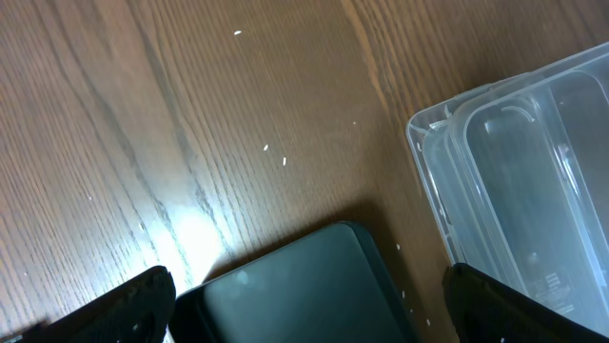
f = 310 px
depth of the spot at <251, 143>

294 mm

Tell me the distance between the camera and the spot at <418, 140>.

294 mm

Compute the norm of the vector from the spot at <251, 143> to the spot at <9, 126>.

232 mm

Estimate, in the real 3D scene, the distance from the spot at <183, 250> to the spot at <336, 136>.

182 mm

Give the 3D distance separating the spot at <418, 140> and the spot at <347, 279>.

148 mm

